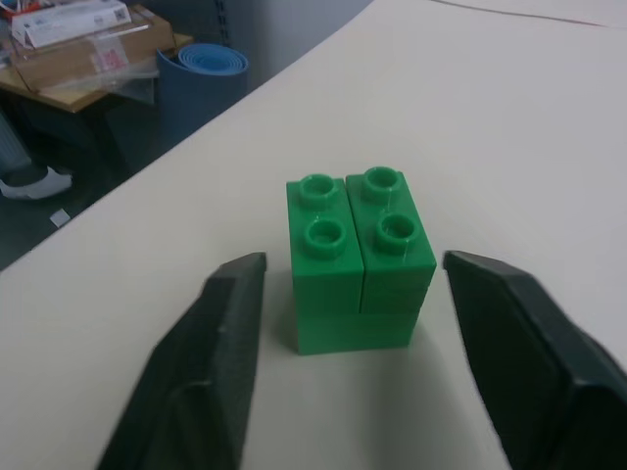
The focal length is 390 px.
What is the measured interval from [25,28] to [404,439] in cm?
78.4

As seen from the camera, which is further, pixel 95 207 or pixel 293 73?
pixel 293 73

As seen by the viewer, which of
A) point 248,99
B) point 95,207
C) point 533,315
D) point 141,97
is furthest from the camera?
point 141,97

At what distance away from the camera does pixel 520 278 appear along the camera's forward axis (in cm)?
7.6

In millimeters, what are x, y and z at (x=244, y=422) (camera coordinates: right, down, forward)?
(-14, 37, 75)

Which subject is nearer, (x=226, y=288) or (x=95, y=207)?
(x=226, y=288)

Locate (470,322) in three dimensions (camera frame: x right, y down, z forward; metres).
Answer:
(0.037, 0.020, 0.091)

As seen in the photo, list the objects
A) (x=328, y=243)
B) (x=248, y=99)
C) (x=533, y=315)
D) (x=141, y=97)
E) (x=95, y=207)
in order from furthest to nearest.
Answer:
(x=141, y=97) > (x=248, y=99) > (x=95, y=207) > (x=328, y=243) > (x=533, y=315)

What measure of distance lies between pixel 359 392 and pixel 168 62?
70.9 centimetres

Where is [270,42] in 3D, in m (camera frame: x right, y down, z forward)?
(-0.092, -0.422, 0.833)

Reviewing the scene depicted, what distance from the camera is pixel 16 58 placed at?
0.60m

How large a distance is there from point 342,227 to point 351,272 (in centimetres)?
1.1

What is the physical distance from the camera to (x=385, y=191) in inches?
3.76

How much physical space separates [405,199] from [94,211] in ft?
0.38

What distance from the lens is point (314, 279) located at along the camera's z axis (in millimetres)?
84

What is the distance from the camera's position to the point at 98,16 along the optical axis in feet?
2.14

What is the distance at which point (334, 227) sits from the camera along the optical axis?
91 mm

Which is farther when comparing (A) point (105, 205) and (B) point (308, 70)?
(B) point (308, 70)

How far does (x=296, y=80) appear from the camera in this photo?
0.728 feet

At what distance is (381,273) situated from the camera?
3.31 inches

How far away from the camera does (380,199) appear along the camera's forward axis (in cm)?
9.7

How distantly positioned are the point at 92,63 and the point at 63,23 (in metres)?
0.07

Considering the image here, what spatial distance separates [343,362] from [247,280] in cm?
3.7
